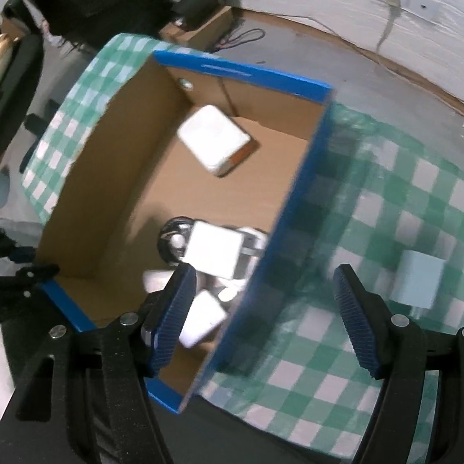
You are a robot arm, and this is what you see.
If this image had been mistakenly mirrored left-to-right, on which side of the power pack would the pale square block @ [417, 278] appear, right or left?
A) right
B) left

B

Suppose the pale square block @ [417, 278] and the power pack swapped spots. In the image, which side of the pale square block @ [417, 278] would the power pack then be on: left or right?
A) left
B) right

B

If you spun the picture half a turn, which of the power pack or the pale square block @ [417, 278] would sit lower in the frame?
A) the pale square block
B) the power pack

B

